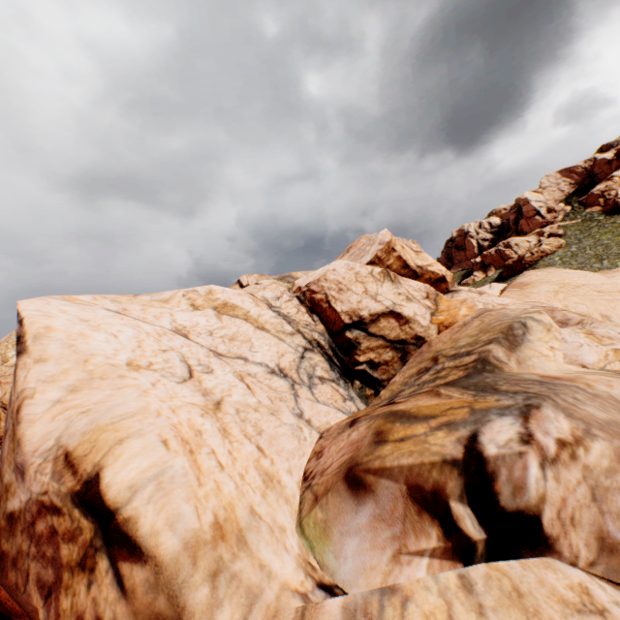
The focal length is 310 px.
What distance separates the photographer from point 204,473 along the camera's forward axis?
6.14 m

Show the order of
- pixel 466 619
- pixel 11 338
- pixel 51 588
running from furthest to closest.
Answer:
pixel 11 338 > pixel 51 588 > pixel 466 619

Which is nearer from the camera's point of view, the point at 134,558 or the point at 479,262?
the point at 134,558

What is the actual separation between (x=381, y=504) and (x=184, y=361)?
7647mm

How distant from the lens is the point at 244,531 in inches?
216

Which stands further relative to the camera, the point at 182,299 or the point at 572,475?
the point at 182,299

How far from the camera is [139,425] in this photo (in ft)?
21.6

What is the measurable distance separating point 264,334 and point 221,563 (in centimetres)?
1136

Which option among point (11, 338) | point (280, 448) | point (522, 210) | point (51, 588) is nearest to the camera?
point (51, 588)

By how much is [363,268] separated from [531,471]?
50.2ft

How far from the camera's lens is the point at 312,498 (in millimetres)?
7078

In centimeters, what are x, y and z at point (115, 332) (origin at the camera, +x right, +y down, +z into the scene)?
(-613, 72, 979)

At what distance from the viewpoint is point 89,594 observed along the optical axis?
488 centimetres

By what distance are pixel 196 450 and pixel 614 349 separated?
1385 centimetres

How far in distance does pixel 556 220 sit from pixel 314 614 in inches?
3365

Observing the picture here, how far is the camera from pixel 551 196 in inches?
2857

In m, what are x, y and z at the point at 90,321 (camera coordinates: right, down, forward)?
(-6.92, 0.35, 9.77)

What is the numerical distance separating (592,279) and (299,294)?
21111 mm

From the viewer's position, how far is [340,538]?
6.12 meters

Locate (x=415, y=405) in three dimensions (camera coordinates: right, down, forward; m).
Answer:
(2.69, 2.44, 7.93)

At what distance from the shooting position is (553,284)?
21578mm

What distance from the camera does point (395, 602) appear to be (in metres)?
4.51

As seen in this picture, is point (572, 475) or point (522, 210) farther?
point (522, 210)
